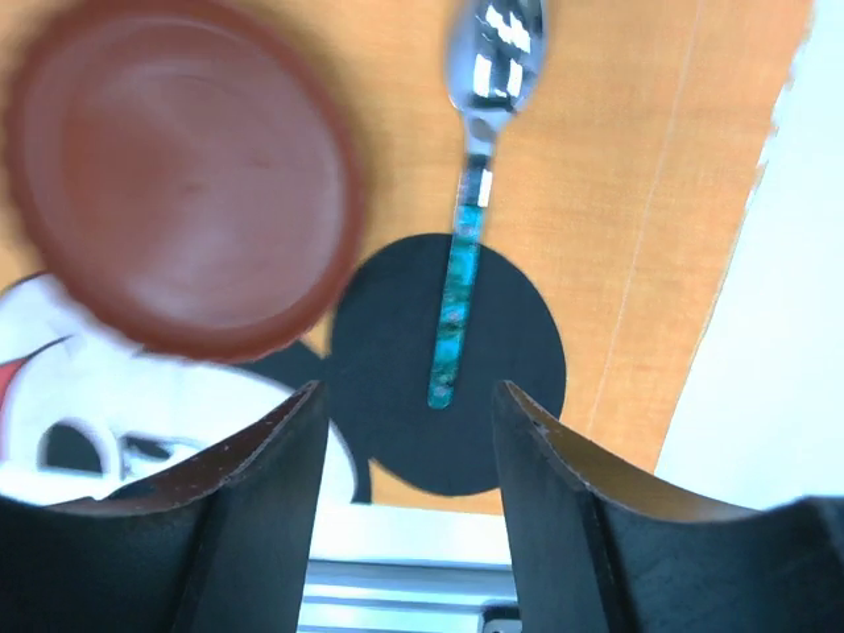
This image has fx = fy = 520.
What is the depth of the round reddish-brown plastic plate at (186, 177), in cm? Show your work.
True size ≈ 17.4 cm
Opposite edges: (9, 180), (360, 180)
Size in pixels = 360 - 9 = 351 px
Depth = focal length × true size / size in pixels = 520 × 17.4 / 351 = 25.8 cm
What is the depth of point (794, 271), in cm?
26.4
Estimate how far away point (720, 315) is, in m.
0.274
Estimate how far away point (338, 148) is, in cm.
24.2
